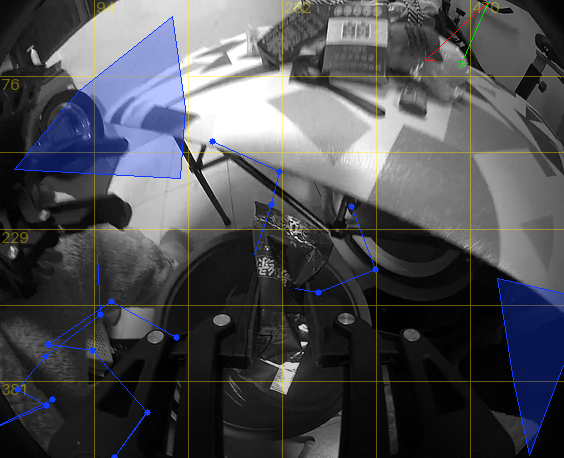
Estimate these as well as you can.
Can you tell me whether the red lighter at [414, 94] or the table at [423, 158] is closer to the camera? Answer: The table
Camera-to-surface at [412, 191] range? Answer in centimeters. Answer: Roughly 9.7 cm
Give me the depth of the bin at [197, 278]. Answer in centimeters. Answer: Roughly 28.5 cm
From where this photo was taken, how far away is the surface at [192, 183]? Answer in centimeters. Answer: Roughly 83.7 cm
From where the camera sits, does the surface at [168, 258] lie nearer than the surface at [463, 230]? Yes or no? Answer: No
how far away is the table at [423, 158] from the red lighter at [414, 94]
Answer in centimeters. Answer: Roughly 7.9 cm
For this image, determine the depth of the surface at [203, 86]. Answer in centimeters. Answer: Roughly 21.0 cm
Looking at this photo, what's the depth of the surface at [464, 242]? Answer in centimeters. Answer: Roughly 8.1 cm
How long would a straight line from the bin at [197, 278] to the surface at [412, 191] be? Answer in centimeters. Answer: Roughly 28.0 cm
